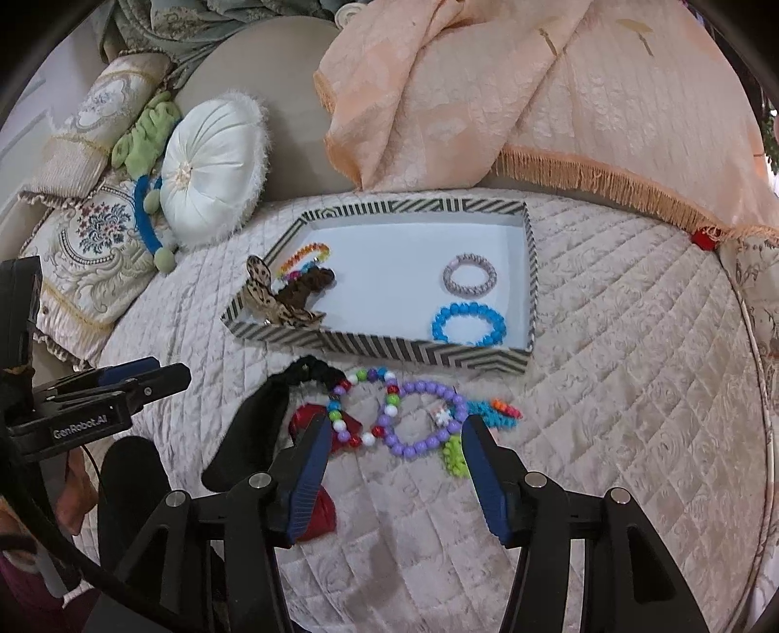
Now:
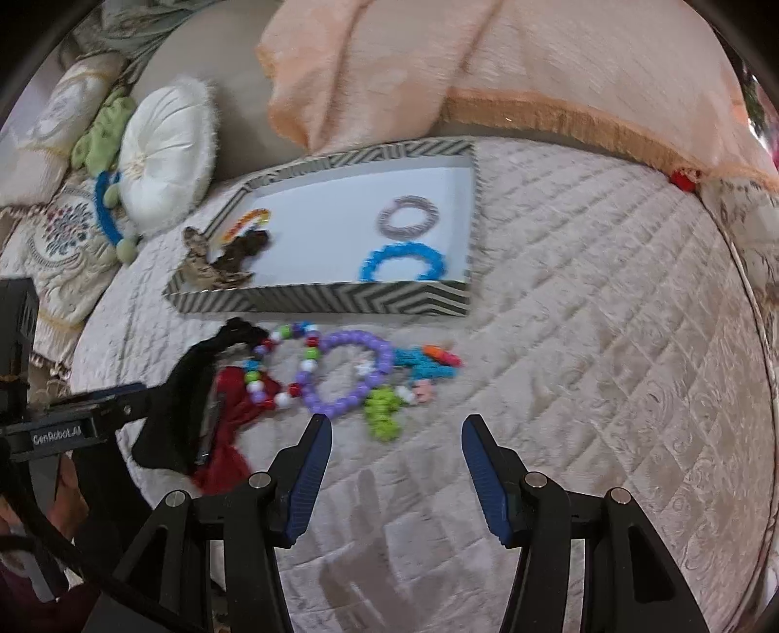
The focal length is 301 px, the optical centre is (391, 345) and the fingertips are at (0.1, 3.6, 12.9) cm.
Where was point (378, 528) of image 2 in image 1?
[449, 547]
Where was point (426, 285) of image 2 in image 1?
[498, 351]
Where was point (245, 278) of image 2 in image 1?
[316, 318]
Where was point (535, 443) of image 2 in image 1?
[574, 480]
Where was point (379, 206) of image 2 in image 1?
[443, 261]
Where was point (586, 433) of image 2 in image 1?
[612, 473]
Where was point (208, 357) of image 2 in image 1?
[283, 391]
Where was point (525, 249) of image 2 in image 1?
[570, 315]
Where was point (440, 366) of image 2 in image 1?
[504, 417]
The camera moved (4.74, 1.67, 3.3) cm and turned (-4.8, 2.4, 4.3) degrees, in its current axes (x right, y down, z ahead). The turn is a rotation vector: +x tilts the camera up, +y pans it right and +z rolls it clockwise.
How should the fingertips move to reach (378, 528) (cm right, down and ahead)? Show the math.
Match in image 1: (449, 547)
Lens distortion: too large to triangulate
Depth by eye ≈ 14.0 cm
Right of the camera ≈ -0.7 cm
Down from the camera ≈ 9.8 cm
From the fingertips = (right, down, depth) - fingertips = (-0.7, 9.8, 14.0) - (0.1, 3.6, 12.9) = (-0.8, 6.2, 1.1) cm
Between the fingers? no
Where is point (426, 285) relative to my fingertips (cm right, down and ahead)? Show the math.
Match in image 1: (498, 351)
Lens distortion: too large to triangulate
Depth by eye ≈ 17.7 cm
Right of the camera = (x - centre x) * depth / focal length = (426 - 391) * 17.7 / 301 = 2.1 cm
Down from the camera = (y - centre y) * depth / focal length = (285 - 345) * 17.7 / 301 = -3.5 cm
From the fingertips = (right, down, depth) - fingertips = (2.1, -3.5, 17.7) - (0.1, 3.6, 12.9) = (2.0, -7.1, 4.8) cm
Between the fingers? no
